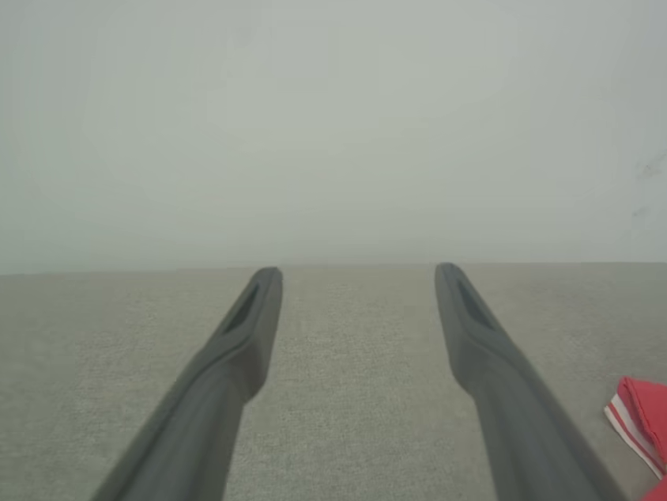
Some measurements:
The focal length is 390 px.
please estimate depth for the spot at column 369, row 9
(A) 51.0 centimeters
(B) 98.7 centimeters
(A)
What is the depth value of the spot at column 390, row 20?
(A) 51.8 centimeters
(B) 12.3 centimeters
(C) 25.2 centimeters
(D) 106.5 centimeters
(A)
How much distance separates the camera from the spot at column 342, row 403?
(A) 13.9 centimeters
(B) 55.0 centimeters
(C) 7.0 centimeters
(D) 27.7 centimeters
(D)
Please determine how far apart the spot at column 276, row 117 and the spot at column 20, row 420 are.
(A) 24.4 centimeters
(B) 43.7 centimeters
(B)
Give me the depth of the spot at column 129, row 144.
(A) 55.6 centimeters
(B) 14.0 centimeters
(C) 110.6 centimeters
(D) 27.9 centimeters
(A)
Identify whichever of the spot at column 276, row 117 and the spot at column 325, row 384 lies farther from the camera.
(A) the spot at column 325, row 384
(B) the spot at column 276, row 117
(B)
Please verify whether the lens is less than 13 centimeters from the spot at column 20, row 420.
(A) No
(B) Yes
(A)
